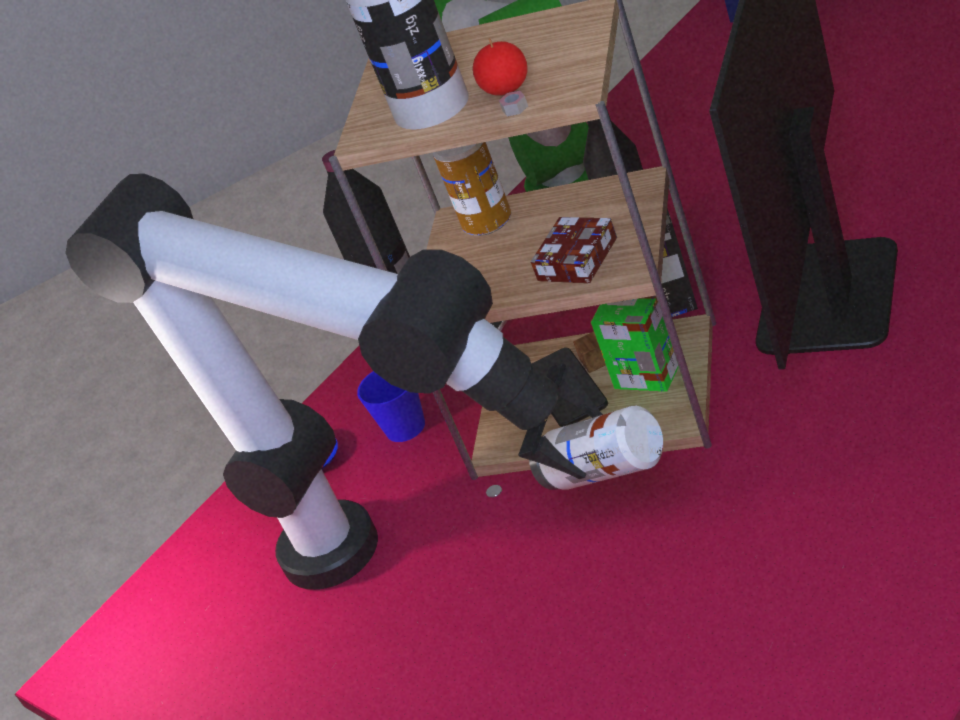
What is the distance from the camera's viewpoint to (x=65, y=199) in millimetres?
4460

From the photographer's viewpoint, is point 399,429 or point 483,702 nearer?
point 483,702

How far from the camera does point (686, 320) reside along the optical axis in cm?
217.4

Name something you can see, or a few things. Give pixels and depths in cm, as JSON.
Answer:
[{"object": "box", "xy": [635, 344], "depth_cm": 204.0}, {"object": "cube", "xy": [589, 352], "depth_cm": 213.5}]

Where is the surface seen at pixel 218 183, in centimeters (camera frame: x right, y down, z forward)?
(-74.5, -50.3, 461.9)

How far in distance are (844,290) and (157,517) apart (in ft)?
6.405

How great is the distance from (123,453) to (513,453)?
1943mm

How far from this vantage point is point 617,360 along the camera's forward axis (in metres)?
2.073

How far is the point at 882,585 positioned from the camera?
1755 mm

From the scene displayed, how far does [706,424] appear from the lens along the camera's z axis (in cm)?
201.8

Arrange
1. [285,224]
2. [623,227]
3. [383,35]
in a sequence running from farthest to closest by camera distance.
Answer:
[285,224], [623,227], [383,35]

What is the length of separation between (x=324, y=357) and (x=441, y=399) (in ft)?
6.127

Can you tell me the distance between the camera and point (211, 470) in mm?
3653

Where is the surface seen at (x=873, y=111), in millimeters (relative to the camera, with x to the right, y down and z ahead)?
(592, -374, 2440)

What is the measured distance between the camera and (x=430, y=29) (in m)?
1.724

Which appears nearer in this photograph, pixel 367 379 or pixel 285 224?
pixel 367 379

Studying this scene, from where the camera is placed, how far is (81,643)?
209.3 cm

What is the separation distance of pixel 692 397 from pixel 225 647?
0.651 m
